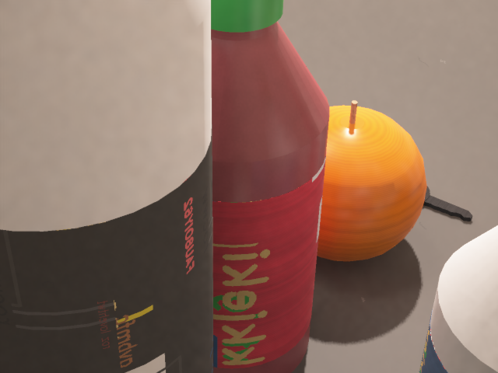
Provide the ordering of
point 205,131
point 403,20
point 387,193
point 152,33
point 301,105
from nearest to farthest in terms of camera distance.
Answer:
point 152,33, point 205,131, point 301,105, point 387,193, point 403,20

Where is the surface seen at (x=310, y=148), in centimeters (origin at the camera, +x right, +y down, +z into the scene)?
(2.0, -1.2, 28.4)

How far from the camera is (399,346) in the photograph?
0.36m

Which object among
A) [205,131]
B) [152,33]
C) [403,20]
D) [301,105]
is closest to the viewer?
[152,33]

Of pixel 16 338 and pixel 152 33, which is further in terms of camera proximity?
pixel 16 338

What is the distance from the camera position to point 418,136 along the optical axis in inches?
19.01

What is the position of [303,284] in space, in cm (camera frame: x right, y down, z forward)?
(2.0, 3.6, 32.5)

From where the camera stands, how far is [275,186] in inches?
11.15

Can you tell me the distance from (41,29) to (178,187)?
52 mm

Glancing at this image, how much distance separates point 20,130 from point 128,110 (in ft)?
0.07

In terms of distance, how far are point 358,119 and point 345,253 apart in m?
0.06

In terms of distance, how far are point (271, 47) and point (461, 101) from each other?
0.27 meters

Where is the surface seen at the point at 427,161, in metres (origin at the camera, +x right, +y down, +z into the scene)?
(0.094, -0.013, 0.465)

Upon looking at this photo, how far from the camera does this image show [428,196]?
1.431 feet

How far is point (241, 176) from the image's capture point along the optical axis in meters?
0.28

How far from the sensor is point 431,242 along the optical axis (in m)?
0.41

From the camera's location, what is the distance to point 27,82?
0.544 ft

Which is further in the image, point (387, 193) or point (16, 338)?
point (387, 193)

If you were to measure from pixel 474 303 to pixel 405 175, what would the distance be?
0.14 metres

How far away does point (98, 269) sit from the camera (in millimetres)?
198

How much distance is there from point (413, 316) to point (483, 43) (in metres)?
0.26

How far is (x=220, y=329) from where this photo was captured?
0.32 m
